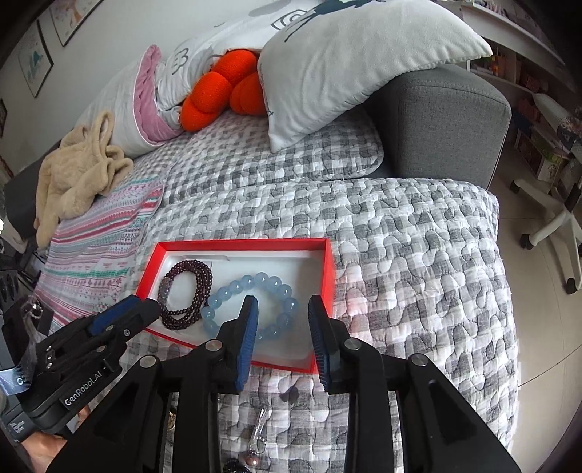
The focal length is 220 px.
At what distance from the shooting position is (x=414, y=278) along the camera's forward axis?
0.179m

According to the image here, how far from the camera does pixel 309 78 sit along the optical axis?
0.255 metres

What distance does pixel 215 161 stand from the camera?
0.431 metres

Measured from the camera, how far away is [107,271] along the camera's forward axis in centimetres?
38.4

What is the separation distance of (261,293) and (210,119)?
647mm

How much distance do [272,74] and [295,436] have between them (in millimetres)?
471

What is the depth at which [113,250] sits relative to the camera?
41.6cm

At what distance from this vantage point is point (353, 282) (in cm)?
19.6

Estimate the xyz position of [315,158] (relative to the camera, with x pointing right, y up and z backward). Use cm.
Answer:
(5.1, 14.0, -33.8)

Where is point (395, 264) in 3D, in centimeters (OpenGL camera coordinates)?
(10.5, -1.8, -19.2)

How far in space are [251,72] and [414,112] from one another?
53.2cm

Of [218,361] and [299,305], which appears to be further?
[299,305]

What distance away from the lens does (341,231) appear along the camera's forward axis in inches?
9.09

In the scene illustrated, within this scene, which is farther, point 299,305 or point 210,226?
point 210,226

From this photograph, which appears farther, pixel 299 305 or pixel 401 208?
pixel 401 208

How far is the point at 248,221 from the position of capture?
0.278m

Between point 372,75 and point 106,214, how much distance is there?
758 millimetres

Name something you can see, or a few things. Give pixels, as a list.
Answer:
- beige fleece garment (76, 174)
